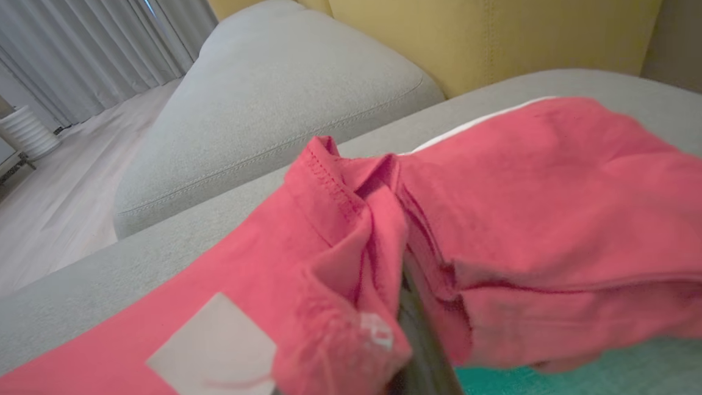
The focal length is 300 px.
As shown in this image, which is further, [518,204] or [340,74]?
[340,74]

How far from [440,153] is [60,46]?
3953 mm

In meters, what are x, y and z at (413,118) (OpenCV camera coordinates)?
(0.070, -0.088, 0.342)

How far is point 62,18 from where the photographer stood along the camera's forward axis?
2690 mm

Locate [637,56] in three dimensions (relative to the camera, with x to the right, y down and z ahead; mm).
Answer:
(433, -215, 436)

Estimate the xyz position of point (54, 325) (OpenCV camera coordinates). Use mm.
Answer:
(-217, 93, 213)

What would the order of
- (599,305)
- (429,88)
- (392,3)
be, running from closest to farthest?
(599,305) < (429,88) < (392,3)

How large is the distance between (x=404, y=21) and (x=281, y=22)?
26.82 inches

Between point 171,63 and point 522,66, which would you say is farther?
point 171,63

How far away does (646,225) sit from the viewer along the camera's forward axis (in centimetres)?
9.8

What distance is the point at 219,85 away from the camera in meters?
0.639

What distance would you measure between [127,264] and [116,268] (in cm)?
1.1

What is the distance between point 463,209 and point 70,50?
3.958 meters

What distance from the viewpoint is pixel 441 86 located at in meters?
0.503

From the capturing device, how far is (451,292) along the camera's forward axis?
0.097 meters

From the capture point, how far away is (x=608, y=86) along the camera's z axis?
0.868 feet

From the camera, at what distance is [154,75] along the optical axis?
3.061m

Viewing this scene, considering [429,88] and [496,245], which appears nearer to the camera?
[496,245]

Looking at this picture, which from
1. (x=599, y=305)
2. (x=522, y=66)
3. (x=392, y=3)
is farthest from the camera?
(x=392, y=3)

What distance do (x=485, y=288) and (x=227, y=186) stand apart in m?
0.411

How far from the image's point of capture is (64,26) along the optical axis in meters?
2.724

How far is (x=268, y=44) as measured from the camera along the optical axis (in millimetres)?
826

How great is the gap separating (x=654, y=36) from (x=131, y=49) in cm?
368.9
